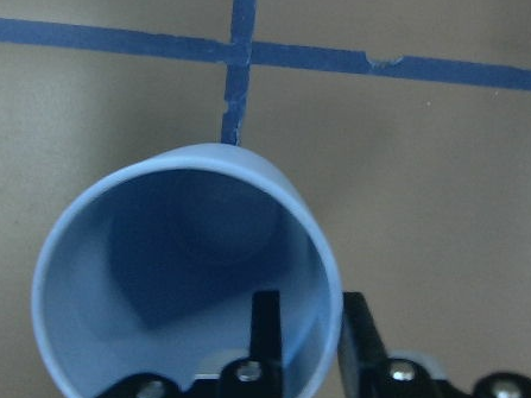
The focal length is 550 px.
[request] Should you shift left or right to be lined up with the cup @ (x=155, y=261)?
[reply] left
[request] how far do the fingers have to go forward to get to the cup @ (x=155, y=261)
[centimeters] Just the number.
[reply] 5.0
